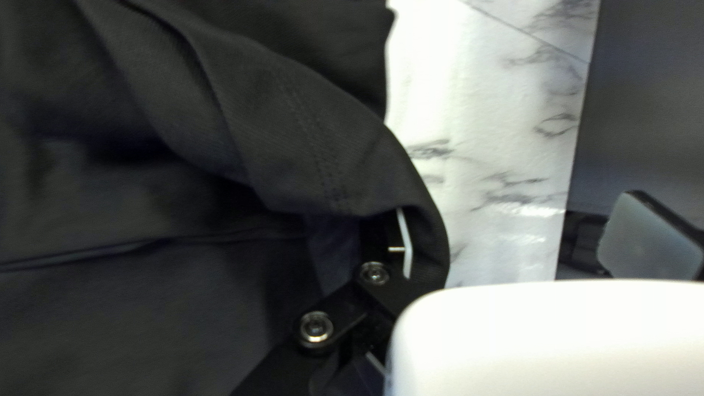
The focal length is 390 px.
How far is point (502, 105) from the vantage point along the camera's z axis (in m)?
0.29

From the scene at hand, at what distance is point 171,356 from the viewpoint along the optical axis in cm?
17.6

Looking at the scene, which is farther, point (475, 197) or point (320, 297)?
point (475, 197)

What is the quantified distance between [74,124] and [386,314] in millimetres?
133

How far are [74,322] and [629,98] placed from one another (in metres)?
0.42

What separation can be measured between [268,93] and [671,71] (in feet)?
1.16

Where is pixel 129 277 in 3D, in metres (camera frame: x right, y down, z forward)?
(-0.090, 0.033, 0.162)

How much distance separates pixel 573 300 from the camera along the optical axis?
74 mm

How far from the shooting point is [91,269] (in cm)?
15.4

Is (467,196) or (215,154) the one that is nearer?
(215,154)

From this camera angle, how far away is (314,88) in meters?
0.14

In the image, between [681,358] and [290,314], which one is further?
[290,314]

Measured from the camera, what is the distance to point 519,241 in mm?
320

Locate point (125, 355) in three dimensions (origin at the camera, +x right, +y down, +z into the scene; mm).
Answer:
(-93, 67, 166)

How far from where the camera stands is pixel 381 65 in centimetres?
20.1

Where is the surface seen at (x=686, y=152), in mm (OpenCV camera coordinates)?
(270, -37, 303)

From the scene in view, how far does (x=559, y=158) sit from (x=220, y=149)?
0.31 meters

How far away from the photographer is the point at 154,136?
0.499ft

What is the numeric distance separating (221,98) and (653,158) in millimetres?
357

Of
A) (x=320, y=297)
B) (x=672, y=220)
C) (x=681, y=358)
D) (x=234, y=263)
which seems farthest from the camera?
(x=320, y=297)

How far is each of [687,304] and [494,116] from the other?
23.5 centimetres

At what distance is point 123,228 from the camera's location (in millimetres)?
149

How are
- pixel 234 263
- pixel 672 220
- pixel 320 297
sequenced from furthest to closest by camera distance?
pixel 320 297 → pixel 234 263 → pixel 672 220
